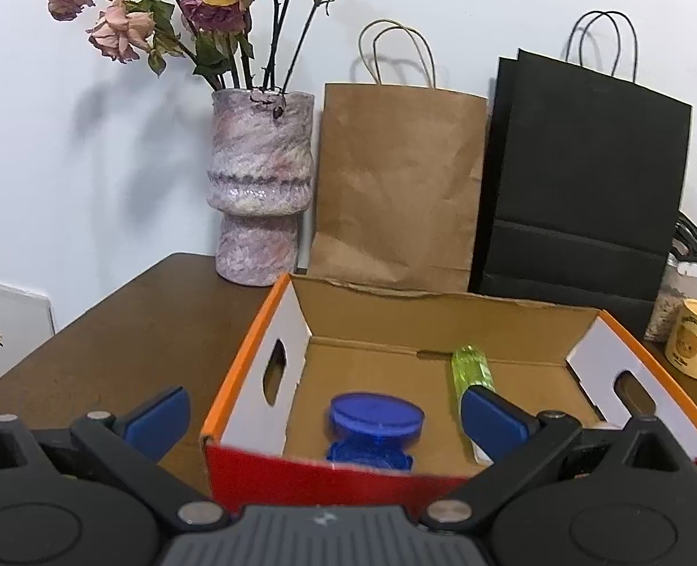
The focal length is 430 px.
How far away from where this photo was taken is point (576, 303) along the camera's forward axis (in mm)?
478

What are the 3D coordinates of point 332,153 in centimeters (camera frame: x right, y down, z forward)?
(-2.0, -16.7, 53.0)

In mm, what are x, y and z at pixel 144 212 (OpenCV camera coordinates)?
(-335, -118, 639)

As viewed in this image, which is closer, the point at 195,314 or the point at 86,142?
the point at 195,314

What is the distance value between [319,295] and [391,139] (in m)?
0.228

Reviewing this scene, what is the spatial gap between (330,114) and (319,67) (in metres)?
0.079

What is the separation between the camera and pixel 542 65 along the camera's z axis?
0.401m

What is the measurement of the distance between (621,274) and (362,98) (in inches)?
15.53

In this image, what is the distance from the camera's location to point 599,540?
0.046 metres

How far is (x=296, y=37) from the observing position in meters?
0.514

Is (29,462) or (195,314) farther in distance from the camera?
(195,314)

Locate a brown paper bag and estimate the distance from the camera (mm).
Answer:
(398, 189), 510 mm

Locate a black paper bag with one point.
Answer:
(586, 178)

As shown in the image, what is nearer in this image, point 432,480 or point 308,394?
point 432,480

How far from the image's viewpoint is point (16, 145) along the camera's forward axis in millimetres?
621

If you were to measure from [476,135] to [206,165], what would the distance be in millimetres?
389

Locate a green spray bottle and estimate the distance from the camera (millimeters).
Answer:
(471, 369), 344 millimeters

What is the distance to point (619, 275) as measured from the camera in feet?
1.501

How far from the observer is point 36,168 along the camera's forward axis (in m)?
0.633

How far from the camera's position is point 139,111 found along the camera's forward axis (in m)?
0.579

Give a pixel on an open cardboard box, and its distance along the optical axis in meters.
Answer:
[444,315], 0.402 meters

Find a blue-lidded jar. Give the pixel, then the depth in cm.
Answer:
[375,417], 27.8 cm
